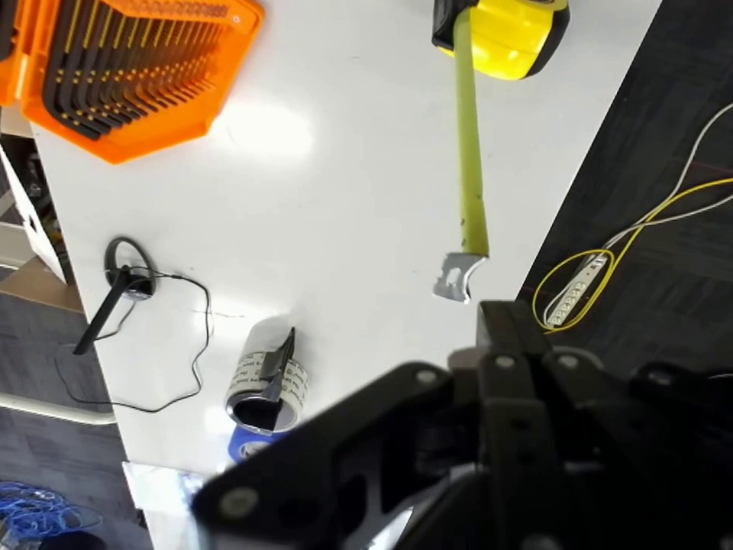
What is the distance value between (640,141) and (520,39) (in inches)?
55.54

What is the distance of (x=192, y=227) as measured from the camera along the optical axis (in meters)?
0.55

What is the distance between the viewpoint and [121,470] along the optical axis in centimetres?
309.1

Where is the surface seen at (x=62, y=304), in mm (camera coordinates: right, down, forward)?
(-669, 65, 1282)

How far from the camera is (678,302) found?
1911 mm

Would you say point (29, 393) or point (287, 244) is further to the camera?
point (29, 393)

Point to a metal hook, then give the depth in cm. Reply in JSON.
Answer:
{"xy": [456, 277], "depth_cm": 18.2}

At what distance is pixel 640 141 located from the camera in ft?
5.04

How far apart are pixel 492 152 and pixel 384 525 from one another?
0.39 meters

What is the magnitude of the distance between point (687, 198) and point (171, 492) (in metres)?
1.57

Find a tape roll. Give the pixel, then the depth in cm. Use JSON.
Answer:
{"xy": [266, 390], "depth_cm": 61.0}

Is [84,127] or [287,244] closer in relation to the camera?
[84,127]

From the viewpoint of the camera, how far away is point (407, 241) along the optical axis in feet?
1.73

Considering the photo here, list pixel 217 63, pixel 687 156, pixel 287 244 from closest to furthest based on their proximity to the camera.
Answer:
pixel 217 63 → pixel 287 244 → pixel 687 156

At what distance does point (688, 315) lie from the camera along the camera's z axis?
1942 mm

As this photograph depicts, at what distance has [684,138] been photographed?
150.8cm

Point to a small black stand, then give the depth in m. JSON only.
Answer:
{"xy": [124, 287], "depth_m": 0.580}

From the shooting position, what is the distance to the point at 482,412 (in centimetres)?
10.2

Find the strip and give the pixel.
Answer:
[470, 146]

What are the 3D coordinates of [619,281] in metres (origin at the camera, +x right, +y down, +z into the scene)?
(0.872, 0.022, 1.882)

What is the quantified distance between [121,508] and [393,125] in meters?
3.65
